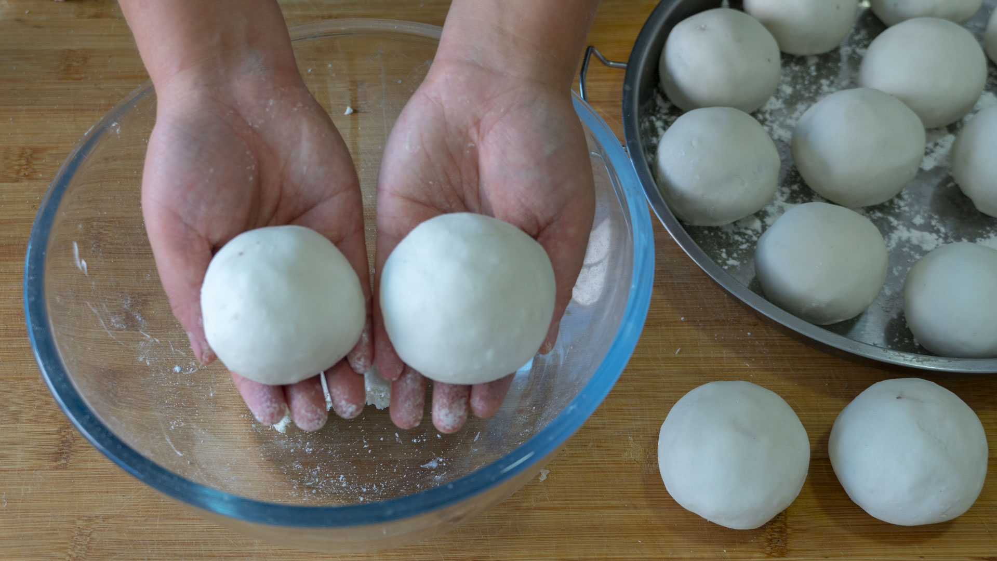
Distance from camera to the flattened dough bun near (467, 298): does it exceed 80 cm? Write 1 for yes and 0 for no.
0

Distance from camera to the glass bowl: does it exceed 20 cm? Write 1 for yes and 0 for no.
1

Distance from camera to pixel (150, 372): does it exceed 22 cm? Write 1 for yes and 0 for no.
1

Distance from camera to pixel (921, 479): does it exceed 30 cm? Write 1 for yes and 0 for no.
1

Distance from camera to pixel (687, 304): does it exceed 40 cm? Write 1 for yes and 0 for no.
1

